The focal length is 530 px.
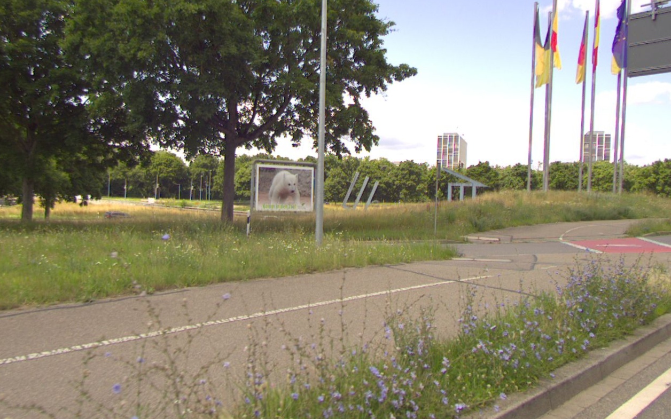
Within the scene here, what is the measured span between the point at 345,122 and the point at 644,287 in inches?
658

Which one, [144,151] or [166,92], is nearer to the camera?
[166,92]

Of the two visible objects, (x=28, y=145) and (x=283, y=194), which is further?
(x=283, y=194)

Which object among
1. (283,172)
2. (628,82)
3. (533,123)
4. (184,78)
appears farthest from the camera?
(283,172)

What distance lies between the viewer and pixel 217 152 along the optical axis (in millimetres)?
22546

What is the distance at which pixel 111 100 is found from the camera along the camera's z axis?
2179cm

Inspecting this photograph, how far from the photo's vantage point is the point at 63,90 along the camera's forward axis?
72.4 feet

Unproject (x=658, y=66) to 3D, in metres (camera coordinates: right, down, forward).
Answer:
(7.72, -3.33, 13.74)

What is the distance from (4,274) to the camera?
6.50m

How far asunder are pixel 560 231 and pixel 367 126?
9.82 m

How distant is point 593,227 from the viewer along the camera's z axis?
2728 cm

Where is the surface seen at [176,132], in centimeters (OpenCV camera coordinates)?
(-768, -361, 2482)

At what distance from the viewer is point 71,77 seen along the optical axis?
21969 millimetres

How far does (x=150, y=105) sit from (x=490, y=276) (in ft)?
53.6

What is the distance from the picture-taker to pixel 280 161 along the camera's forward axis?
59838 millimetres

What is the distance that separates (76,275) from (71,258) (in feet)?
7.47

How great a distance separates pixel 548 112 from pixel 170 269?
58122 millimetres

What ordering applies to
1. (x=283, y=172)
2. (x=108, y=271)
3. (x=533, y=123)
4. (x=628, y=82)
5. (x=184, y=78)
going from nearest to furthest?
(x=108, y=271)
(x=184, y=78)
(x=628, y=82)
(x=533, y=123)
(x=283, y=172)

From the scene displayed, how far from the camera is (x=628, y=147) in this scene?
171ft

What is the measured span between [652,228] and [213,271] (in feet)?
78.4

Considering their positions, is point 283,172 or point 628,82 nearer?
point 628,82

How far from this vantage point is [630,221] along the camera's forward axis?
101 ft

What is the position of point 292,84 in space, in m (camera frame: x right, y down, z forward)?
(-1.58, -4.37, 19.04)
